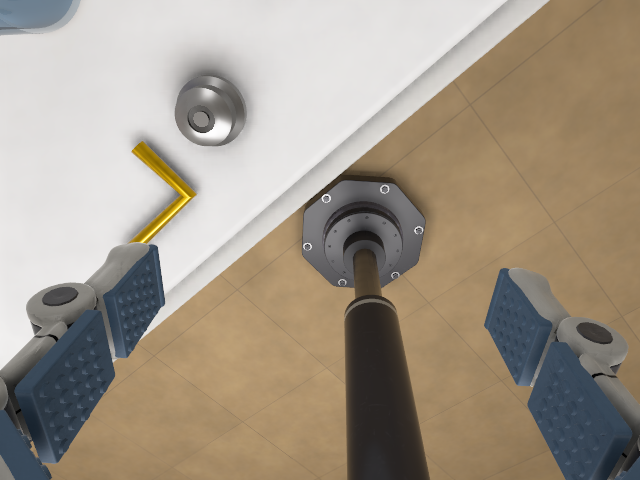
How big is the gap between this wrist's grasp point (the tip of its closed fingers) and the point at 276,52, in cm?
20.7

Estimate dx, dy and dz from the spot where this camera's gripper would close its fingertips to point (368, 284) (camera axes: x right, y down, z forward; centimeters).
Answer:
(11.0, 8.8, 85.1)

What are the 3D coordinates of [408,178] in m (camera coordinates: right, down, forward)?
(0.253, -0.176, 1.224)

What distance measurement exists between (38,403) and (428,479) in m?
0.603

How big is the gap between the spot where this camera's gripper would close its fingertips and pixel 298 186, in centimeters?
21.4

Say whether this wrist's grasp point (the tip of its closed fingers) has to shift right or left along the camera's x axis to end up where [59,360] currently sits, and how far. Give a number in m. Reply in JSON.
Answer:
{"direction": "left", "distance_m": 0.056}

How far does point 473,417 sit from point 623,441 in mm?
1785

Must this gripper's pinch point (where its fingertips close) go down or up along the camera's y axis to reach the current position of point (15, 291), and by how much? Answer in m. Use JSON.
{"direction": "down", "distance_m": 0.032}

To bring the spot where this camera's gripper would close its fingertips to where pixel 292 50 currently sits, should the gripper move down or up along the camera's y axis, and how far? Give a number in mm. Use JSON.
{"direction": "up", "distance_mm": 141}

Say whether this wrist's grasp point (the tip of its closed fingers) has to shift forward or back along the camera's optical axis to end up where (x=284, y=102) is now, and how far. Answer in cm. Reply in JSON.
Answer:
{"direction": "forward", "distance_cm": 16.3}

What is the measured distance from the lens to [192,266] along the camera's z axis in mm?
369

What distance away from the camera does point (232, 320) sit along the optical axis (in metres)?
1.484

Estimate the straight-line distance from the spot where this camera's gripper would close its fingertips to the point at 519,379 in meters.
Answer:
0.062

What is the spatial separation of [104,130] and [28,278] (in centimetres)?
16.5

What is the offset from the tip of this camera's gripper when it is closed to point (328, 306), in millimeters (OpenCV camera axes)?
(27, 209, 1302)

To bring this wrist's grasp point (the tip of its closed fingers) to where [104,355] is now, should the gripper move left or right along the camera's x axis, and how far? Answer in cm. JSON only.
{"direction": "left", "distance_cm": 5.6}

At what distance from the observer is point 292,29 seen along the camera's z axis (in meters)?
0.281

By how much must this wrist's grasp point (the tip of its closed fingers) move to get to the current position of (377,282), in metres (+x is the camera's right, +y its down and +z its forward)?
(0.134, 0.086, 0.874)

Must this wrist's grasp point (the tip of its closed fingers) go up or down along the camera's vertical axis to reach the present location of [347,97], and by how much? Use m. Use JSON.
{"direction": "up", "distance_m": 0.114}

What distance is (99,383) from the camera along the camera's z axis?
0.347 ft
